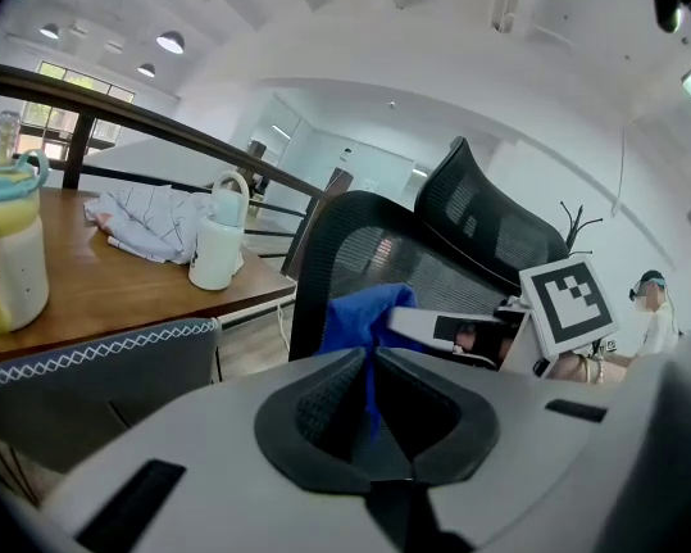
From where the picture was taken, point (x=246, y=159) is about 77.9 cm away.
Measured from the camera, the closer of point (x=448, y=329) and point (x=262, y=385) is point (x=262, y=385).
The straight-line distance between point (x=428, y=330) and point (x=262, y=385) is 13.0 cm.
Relative to the camera, point (x=272, y=198) sits at a depth of 363.1 cm.
